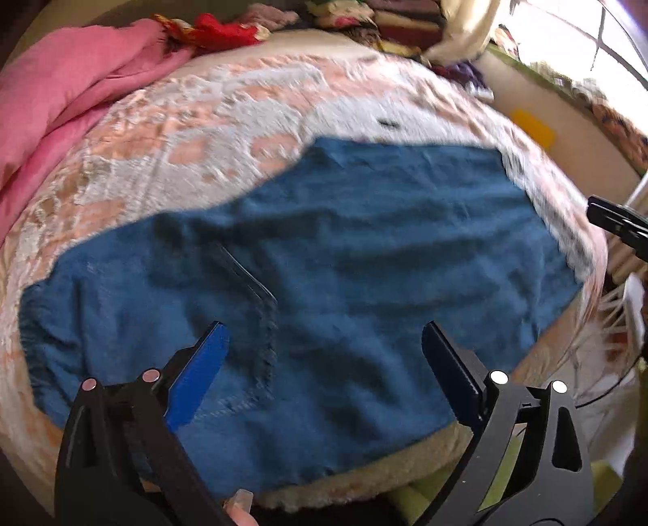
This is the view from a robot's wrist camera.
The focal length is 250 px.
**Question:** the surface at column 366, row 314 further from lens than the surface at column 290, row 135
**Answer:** No

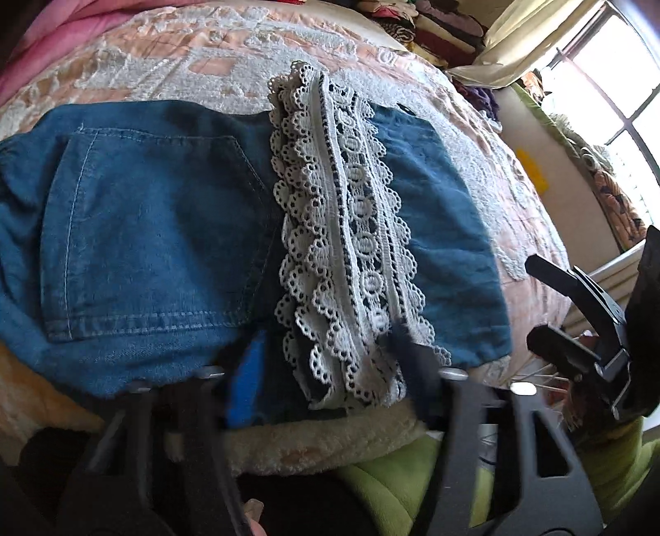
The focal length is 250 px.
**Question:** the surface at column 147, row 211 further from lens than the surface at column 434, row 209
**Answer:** No

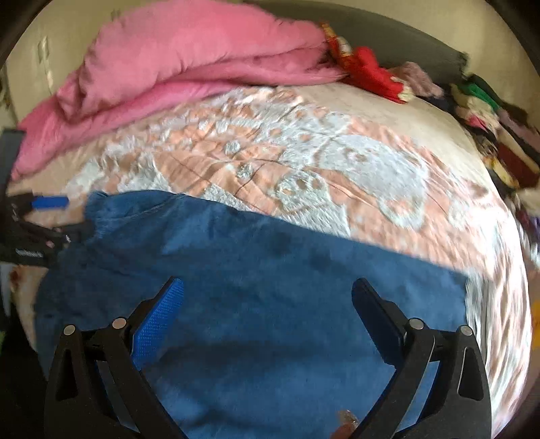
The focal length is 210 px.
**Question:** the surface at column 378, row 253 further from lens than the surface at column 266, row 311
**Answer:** Yes

